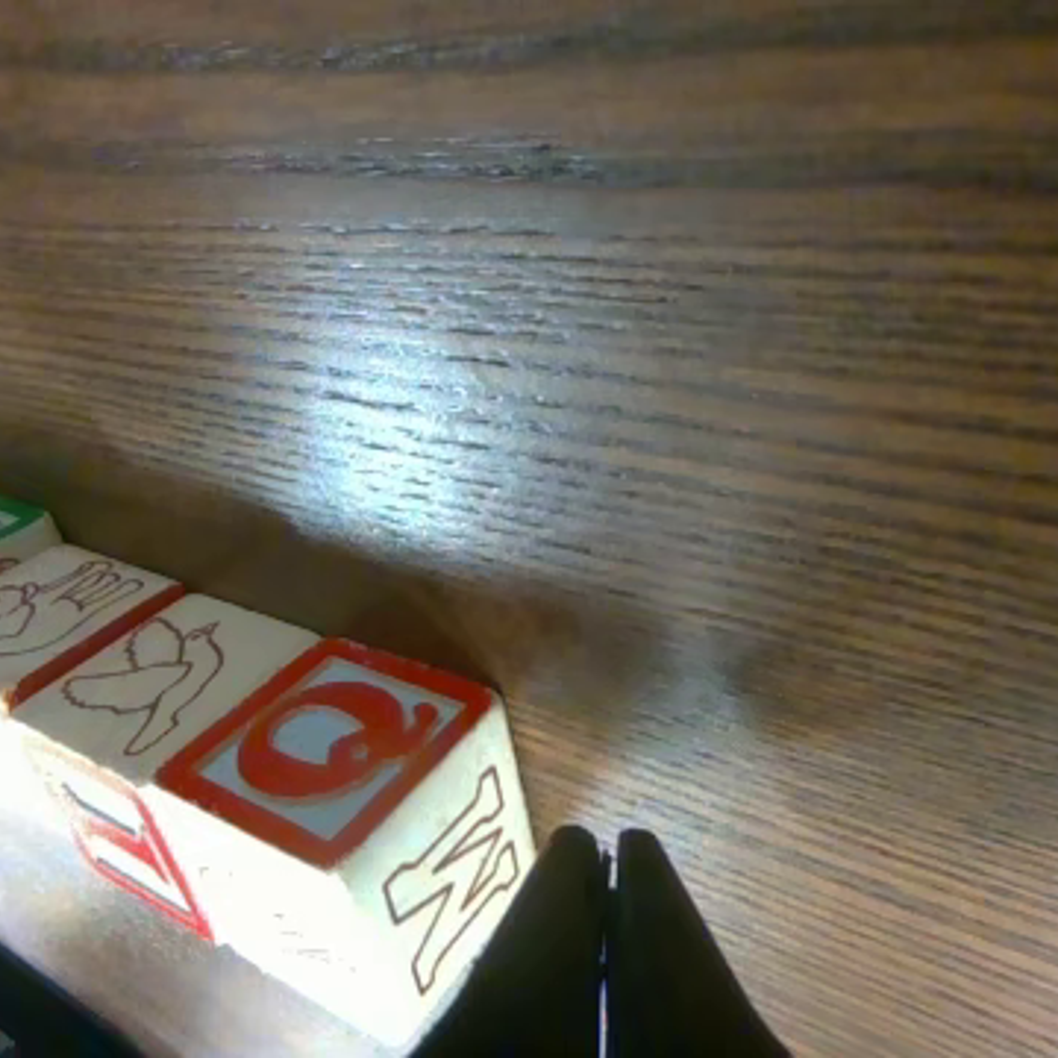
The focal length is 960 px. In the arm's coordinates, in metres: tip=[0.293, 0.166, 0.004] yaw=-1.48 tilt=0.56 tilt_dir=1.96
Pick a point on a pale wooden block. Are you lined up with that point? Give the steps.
Pale wooden block: at (357, 853)
Going straight down, the gripper lands at: (667, 779)
Error right in the image: about -0.021 m
Error up in the image: about 0.001 m
Image right, in the arm's axes = (cos(yaw), sin(yaw)) = (cos(-1.48), sin(-1.48)) = (0.091, -0.996)
Image up, in the arm's axes = (-sin(yaw), cos(yaw)) = (0.996, 0.091)
Move = error right * image right + error up * image up = -0.021 * (0.091, -0.996) + 0.001 * (0.996, 0.091) = (-0.001, 0.021) m
Goal = tip + move = (0.293, 0.166) + (-0.001, 0.021) = (0.292, 0.187) m
Length of the move = sqrt((-0.001)^2 + 0.021^2) = 0.021 m
Lined up (within 0.02 m)? 0.021 >= 0.02, so no
